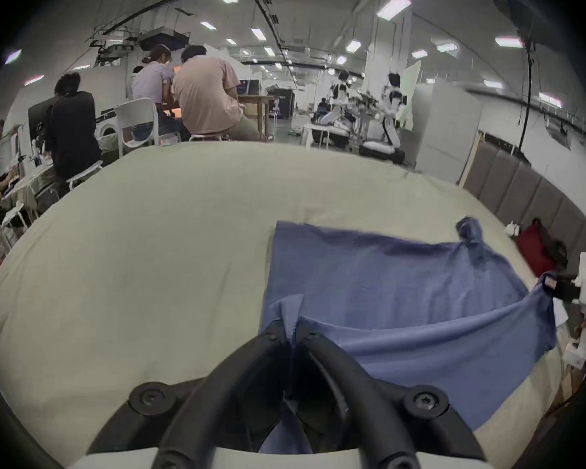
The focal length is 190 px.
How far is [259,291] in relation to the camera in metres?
0.203

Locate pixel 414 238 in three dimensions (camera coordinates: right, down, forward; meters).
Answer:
(0.243, 0.006, 0.330)

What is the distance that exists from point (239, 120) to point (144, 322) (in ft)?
4.421

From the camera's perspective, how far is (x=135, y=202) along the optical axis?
32.6 cm

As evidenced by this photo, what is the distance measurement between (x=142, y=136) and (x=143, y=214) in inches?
51.89

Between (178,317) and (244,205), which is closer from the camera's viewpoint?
(178,317)

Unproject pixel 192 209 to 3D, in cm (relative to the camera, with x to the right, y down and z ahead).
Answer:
(-18.6, -4.8, 32.1)

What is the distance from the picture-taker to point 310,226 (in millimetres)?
293

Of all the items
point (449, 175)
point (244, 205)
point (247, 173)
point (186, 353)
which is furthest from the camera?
point (449, 175)

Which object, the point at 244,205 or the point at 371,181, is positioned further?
the point at 371,181

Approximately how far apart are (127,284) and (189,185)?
0.289 m

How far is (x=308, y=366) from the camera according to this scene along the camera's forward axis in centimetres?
7.4

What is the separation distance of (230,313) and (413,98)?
160.83 inches

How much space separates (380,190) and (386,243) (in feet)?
0.938

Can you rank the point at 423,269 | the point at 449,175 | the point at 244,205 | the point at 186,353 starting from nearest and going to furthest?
1. the point at 186,353
2. the point at 423,269
3. the point at 244,205
4. the point at 449,175

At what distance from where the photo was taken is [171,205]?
12.79 inches

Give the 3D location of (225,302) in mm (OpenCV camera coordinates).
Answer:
(-72, 73, 186)

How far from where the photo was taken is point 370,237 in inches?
11.30

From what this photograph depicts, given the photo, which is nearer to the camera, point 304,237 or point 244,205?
point 304,237

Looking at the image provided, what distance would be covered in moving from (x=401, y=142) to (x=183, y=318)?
3910mm

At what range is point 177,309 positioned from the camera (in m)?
0.169

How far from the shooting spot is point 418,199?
1.668ft

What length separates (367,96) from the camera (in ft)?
6.762
